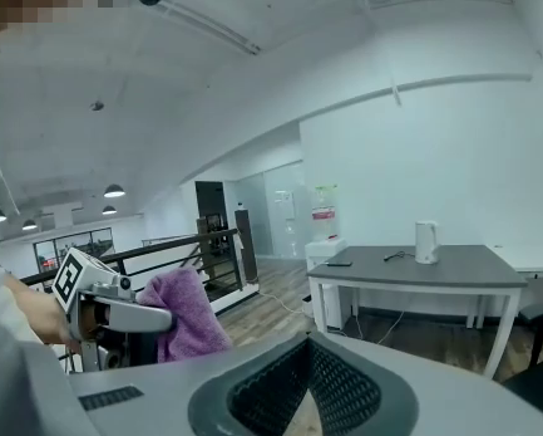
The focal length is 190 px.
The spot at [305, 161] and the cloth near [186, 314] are 6.5 ft apart.
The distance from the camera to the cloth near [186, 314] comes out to 0.7 ft.
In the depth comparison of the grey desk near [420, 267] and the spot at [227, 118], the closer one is the grey desk near [420, 267].
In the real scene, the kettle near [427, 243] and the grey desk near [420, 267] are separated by 0.5 ft, point to point.
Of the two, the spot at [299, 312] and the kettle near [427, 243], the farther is the spot at [299, 312].
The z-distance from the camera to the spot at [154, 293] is 0.7 ft.
